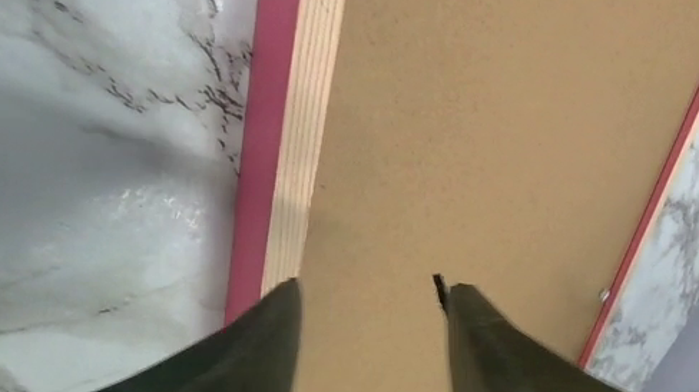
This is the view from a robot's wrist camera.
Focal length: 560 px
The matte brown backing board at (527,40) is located 5 inches from the end effector's fingertips.
